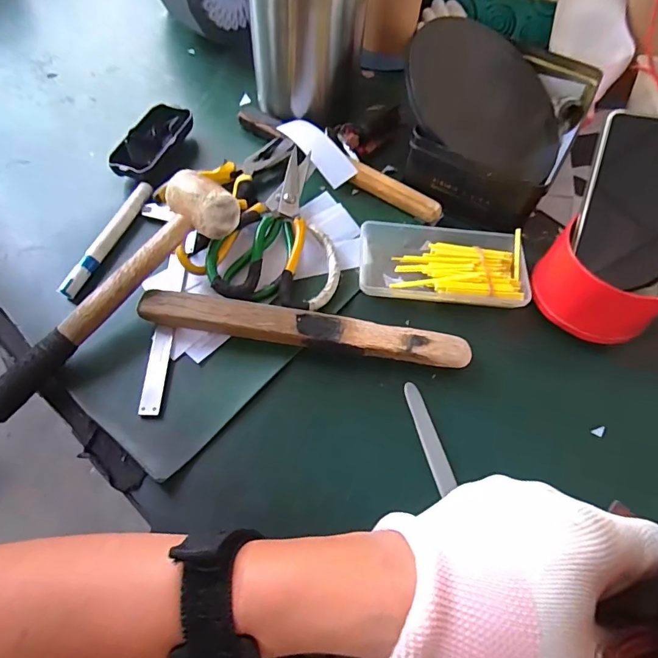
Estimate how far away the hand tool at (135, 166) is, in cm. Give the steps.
Edges: (173, 106), (59, 293)
Real span parallel to the image plane ≈ 22.4 cm
Apparent span = √((173 − 59)² + (293 − 106)²) = 219 px
Focal length ≈ 440 px
Distance from the camera = focal length × real span / apparent span = 440 × 22.4 / 219 = 45.0 cm
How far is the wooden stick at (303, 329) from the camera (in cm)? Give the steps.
Edges: (139, 304), (471, 353)
Real span parallel to the image plane ≈ 28.1 cm
Apparent span = √((471 − 139)² + (353 − 304)²) = 336 px
Distance from the camera = focal length × real span / apparent span = 440 × 28.1 / 336 = 36.8 cm
